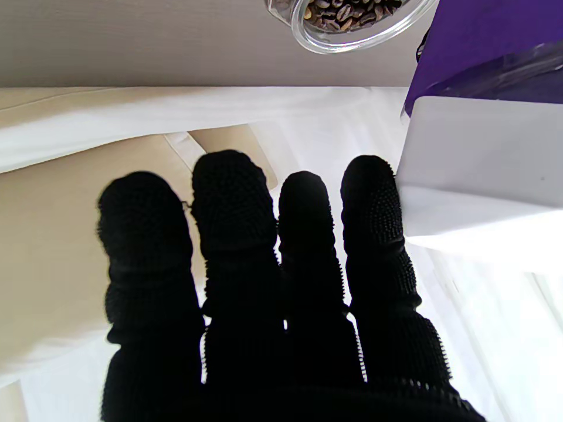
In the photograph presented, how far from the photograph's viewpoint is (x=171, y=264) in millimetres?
81

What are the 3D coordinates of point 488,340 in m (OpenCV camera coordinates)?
(0.395, 0.246, 0.586)

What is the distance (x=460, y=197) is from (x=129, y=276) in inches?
3.44

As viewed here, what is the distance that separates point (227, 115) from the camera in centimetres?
45.8

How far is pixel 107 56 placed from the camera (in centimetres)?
35.1

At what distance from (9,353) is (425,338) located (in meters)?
0.374

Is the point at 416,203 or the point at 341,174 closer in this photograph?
the point at 416,203

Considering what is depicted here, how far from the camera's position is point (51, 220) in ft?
1.135

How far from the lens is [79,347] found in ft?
1.059

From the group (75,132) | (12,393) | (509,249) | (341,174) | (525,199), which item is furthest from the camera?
(341,174)

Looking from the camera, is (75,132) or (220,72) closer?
(75,132)

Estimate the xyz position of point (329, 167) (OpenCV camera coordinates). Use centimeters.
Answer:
(8.3, -7.4, 53.9)

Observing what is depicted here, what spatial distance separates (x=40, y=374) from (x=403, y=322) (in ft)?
1.180

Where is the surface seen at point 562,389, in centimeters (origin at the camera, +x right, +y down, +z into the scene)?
(59.5, 37.9, 63.5)

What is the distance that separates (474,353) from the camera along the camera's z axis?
0.566 metres

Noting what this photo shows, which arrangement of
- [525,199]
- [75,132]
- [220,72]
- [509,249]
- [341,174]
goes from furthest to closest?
[341,174] → [220,72] → [75,132] → [509,249] → [525,199]

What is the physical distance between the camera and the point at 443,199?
0.087m

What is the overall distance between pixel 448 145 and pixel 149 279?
3.44 inches

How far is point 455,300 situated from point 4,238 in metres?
0.663

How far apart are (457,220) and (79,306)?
0.358 m

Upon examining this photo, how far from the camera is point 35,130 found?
35.6cm

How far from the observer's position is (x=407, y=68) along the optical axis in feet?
1.944

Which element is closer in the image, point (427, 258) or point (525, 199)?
point (525, 199)
